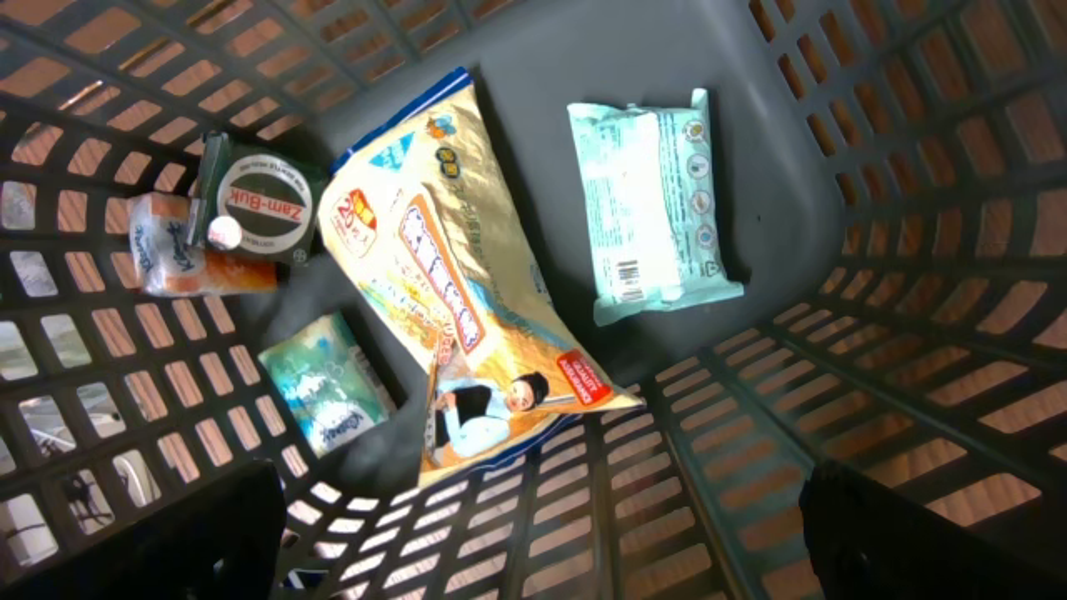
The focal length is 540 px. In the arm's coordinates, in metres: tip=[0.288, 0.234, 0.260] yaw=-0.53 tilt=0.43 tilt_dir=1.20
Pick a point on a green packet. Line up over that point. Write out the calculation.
Green packet: at (642, 147)
Where the gripper would land: (561, 359)
Gap right in the image ≈ 0.041 m
Gap up in the image ≈ 0.111 m
Image right, in the arm's axes = (cos(yaw), sin(yaw)) = (cos(-0.53), sin(-0.53)) = (0.863, -0.506)
Image up, in the arm's axes = (-sin(yaw), cos(yaw)) = (0.506, 0.863)
Move = gap right × image right + gap up × image up = 0.041 × (0.863, -0.506) + 0.111 × (0.506, 0.863) = (0.092, 0.075) m
Goal = tip + move = (0.288, 0.234) + (0.092, 0.075) = (0.380, 0.309) m
Distance to move = √(0.092² + 0.075²) = 0.119 m
Lined up to begin with (within 0.02 m)? 0.119 ≥ 0.02, so no
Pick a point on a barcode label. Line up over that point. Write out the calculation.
Barcode label: at (627, 274)
Where the gripper would land: (561, 359)
Gap right in the image ≈ 0.034 m
Gap up in the image ≈ 0.042 m
Image right, in the arm's axes = (cos(yaw), sin(yaw)) = (cos(-0.53), sin(-0.53)) = (0.863, -0.506)
Image up, in the arm's axes = (-sin(yaw), cos(yaw)) = (0.506, 0.863)
Move = gap right × image right + gap up × image up = 0.034 × (0.863, -0.506) + 0.042 × (0.506, 0.863) = (0.051, 0.019) m
Goal = tip + move = (0.288, 0.234) + (0.051, 0.019) = (0.339, 0.253) m
Distance to move = √(0.051² + 0.019²) = 0.054 m
Lined up to begin with (within 0.02 m)? 0.054 ≥ 0.02, so no
